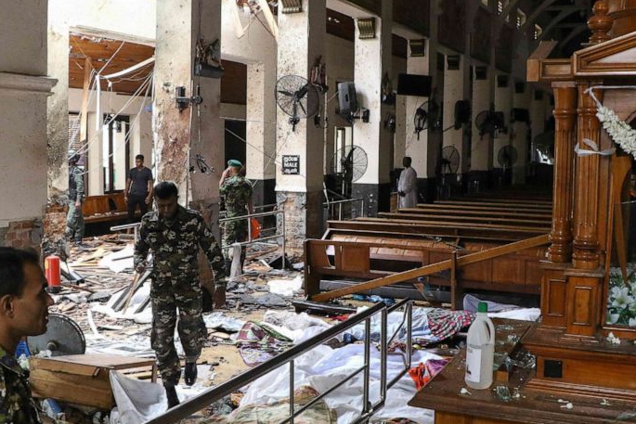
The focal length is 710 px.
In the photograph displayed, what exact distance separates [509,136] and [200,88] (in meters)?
16.8

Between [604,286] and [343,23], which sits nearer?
[604,286]

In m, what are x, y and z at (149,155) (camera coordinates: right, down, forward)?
(-4.18, -1.41, 17.86)

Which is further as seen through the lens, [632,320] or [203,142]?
[203,142]

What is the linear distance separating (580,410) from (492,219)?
7624 mm

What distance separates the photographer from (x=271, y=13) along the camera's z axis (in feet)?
46.0

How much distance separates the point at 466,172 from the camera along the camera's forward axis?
19.6 m

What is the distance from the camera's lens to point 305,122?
445 inches

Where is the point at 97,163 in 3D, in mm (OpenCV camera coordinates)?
(-5135, -1126, 16734)

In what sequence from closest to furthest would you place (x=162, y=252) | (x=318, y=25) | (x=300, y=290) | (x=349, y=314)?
(x=162, y=252), (x=349, y=314), (x=300, y=290), (x=318, y=25)

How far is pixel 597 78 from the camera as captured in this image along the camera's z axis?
3048 millimetres

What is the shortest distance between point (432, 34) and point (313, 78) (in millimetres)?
5863

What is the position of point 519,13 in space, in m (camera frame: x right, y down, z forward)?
(7.02, -6.93, 24.58)

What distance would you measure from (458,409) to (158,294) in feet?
9.76

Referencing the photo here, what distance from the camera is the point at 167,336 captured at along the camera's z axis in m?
5.30

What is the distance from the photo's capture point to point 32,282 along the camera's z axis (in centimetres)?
223

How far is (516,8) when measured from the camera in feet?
78.9

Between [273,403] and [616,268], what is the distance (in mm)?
2648

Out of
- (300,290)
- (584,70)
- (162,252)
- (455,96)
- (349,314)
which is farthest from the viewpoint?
(455,96)

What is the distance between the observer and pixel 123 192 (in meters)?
16.9

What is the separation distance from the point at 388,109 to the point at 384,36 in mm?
1435

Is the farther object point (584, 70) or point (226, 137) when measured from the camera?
point (226, 137)

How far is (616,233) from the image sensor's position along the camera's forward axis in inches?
125
